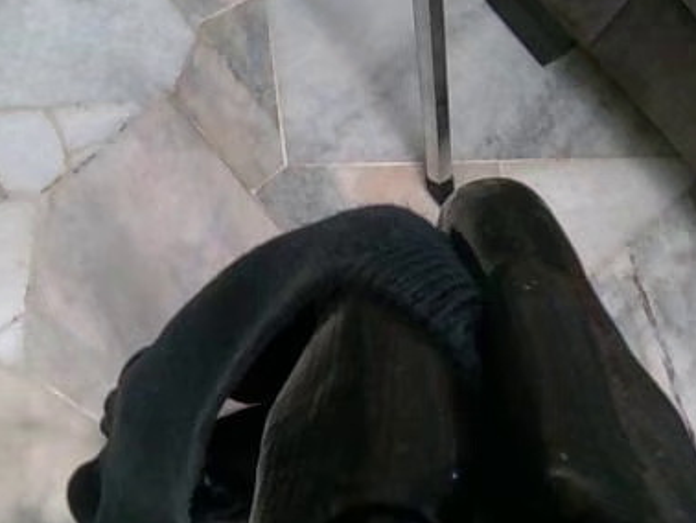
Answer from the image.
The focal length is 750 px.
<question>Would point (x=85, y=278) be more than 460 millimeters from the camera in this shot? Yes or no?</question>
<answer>Yes.</answer>
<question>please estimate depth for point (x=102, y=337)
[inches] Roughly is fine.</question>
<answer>Roughly 28 inches.</answer>
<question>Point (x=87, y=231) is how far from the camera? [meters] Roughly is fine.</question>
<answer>About 0.74 meters from the camera.</answer>
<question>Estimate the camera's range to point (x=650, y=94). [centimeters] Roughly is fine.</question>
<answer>80 centimeters.</answer>
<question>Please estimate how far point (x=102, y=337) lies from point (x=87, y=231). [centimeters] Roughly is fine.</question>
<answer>11 centimeters or so.</answer>
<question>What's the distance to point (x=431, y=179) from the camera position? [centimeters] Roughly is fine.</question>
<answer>Roughly 81 centimeters from the viewpoint.</answer>
